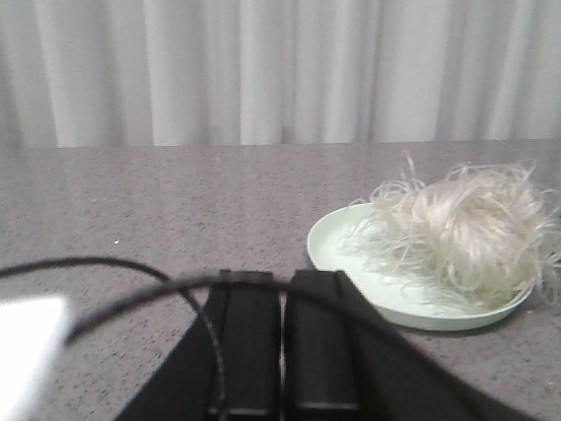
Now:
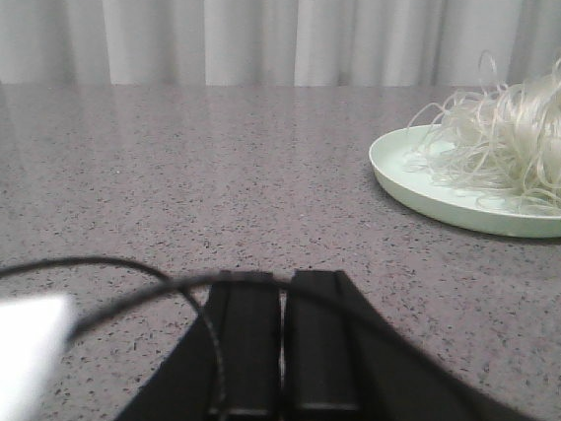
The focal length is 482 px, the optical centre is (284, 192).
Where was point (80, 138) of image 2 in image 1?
[30, 223]
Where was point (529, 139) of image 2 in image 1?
[442, 240]
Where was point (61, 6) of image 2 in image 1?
[5, 72]
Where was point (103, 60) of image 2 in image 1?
[48, 123]
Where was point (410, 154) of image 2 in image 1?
[345, 235]
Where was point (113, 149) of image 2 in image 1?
[65, 236]
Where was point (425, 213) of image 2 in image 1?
hidden
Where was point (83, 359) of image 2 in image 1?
out of view
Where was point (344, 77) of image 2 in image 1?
[287, 133]
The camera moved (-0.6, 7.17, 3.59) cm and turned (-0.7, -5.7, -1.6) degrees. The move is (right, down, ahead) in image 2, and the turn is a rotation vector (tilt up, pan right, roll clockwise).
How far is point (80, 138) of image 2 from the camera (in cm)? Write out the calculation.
Match in image 1: (30, 223)
Lens distortion: small
With the camera's turn undone = (30, 223) rotated by (0.7, 5.7, 1.6) degrees = (88, 210)
Disparity in y = 210 − 138 = 72 px
Pixels from centre = 210 − 192 = 18 px
Depth = (focal length × move down − pixels from centre × move ahead) / disparity = (482 × 7.17 − 18 × 3.59) / 72 = (3455.94 − 64.62) / 72 = 3391.32 / 72 = 47.1 cm
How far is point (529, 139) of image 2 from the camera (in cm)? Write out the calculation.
Match in image 1: (442, 240)
Lens distortion: small
With the camera's turn undone = (442, 240) rotated by (0.7, 5.7, 1.6) degrees = (495, 241)
Disparity in y = 241 − 139 = 102 px
Pixels from centre = 241 − 192 = 49 px
Depth = (focal length × move down − pixels from centre × move ahead) / disparity = (482 × 7.17 − 49 × 3.59) / 102 = (3455.94 − 175.91) / 102 = 3280.03 / 102 = 32.2 cm
